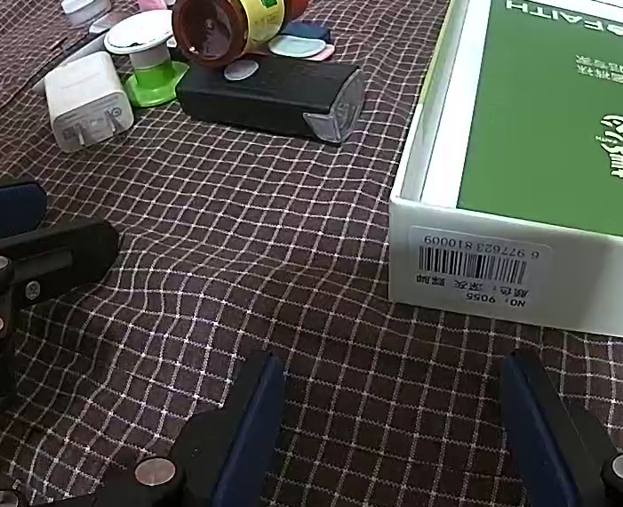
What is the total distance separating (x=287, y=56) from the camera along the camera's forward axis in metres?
0.195

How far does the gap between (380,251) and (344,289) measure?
0.67 inches

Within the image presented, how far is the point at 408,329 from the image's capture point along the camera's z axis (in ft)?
0.437

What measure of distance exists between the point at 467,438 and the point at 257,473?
1.93 inches

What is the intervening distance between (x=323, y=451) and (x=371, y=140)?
0.110m

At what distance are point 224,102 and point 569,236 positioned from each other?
0.428 feet

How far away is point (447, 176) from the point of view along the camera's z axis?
0.166 m

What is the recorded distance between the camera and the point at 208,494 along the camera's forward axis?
75 mm

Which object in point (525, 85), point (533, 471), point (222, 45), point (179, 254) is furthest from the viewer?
point (525, 85)

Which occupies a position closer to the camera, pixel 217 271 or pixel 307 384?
pixel 307 384

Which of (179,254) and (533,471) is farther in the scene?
(179,254)

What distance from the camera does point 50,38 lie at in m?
0.281

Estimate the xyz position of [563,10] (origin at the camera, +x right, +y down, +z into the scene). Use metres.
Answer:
(0.133, -0.132, 0.253)

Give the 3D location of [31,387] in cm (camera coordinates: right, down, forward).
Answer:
(-7.6, 3.6, 13.1)

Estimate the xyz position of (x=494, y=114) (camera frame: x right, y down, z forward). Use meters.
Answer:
(0.066, -0.051, 0.187)

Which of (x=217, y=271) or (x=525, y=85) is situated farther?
(x=525, y=85)

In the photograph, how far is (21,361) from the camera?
5.41 inches

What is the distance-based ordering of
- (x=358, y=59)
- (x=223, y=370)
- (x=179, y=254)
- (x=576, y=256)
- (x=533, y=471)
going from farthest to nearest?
(x=358, y=59) > (x=179, y=254) > (x=223, y=370) > (x=576, y=256) > (x=533, y=471)

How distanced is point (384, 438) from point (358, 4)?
8.84 inches

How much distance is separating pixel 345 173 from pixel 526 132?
0.067 metres

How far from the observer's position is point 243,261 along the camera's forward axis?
0.499 ft

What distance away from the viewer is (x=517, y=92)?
0.644ft

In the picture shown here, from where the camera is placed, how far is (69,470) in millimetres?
114
